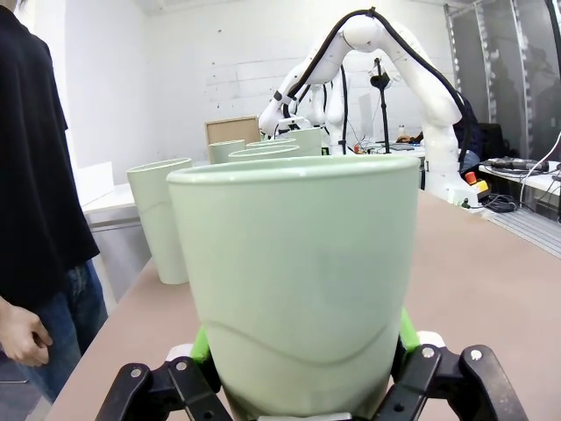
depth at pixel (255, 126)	95.5 inches
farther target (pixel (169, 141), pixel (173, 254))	Pixel (169, 141)
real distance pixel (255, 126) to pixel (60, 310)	83.5 inches
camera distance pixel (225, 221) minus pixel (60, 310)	-17.9 inches
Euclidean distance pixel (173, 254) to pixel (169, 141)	136.1 inches
